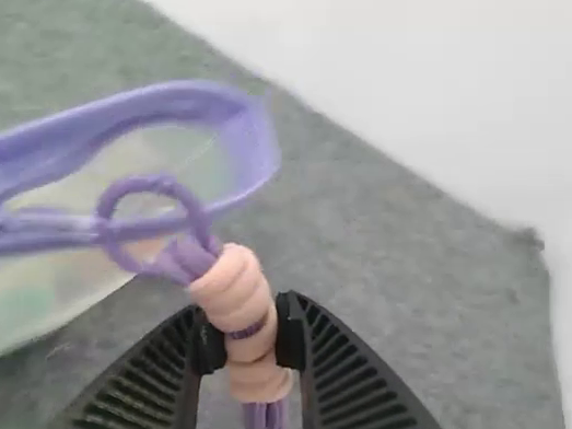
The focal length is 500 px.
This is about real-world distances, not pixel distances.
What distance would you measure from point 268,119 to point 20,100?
0.717ft

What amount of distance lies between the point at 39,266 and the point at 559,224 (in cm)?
56.3

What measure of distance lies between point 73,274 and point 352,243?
9.58 inches

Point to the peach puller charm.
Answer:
(230, 285)

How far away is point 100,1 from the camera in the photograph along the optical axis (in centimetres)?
45.2

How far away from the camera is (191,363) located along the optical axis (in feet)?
0.353

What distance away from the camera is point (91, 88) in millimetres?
404

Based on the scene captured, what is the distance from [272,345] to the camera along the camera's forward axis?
126 millimetres

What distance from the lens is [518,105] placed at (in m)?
0.522

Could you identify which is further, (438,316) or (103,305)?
(438,316)

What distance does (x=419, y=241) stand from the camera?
1.671ft

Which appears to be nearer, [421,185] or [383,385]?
[383,385]

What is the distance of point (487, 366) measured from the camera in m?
0.471

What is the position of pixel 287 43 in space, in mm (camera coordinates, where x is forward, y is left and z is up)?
(496, -1, 171)

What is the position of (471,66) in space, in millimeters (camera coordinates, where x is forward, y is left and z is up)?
(499, -185, 147)

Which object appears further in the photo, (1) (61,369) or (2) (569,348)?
(2) (569,348)

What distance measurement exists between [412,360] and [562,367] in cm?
20.9

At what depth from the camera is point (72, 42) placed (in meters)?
0.417
